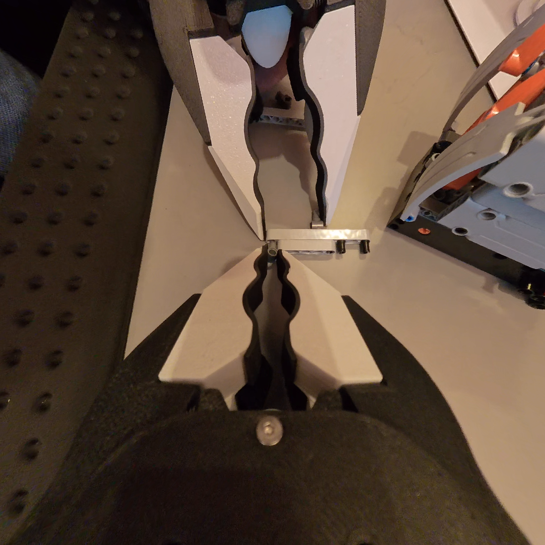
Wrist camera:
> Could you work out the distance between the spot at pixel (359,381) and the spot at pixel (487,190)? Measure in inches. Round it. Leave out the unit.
4
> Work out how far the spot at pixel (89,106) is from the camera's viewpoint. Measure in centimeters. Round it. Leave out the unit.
18
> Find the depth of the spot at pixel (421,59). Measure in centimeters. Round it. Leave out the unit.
20
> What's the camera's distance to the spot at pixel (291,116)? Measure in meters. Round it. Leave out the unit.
0.18
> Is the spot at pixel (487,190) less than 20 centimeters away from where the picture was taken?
Yes
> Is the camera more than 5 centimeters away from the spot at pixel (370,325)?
Yes
